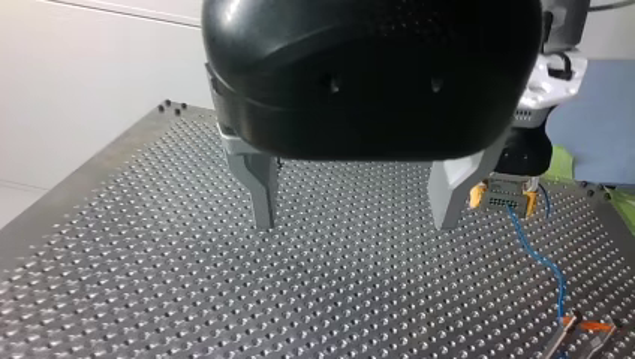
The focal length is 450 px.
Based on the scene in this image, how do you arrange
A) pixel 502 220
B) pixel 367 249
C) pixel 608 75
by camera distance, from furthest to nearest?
1. pixel 608 75
2. pixel 502 220
3. pixel 367 249

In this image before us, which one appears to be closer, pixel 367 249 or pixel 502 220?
pixel 367 249

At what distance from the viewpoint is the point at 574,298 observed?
0.552 metres

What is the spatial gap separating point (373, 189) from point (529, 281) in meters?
0.250

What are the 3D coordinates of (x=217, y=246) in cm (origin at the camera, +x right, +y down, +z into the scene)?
(-12.4, 6.2, 53.9)

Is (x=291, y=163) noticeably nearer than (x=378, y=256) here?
No

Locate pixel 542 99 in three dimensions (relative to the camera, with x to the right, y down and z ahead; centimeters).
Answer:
(16.9, -7.3, 35.2)

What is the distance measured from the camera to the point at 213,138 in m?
0.764

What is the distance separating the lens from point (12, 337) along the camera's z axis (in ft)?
1.306

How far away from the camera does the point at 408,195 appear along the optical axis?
2.294 feet

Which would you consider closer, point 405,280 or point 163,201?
point 405,280

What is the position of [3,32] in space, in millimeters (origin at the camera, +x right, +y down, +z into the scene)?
(-946, -480, 1343)

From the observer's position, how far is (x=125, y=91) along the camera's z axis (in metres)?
1.405

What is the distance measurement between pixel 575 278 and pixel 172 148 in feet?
1.970

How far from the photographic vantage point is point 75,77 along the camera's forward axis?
54.96 inches

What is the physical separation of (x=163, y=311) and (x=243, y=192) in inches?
9.14

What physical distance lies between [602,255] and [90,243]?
0.664 m

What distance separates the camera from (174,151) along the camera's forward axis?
707 mm

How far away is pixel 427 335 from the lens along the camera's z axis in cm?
46.8

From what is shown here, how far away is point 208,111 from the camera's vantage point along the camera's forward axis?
2.788 ft

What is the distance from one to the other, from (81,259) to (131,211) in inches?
3.76

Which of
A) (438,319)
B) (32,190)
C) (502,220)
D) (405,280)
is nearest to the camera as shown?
(438,319)

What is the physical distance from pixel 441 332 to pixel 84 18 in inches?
51.37
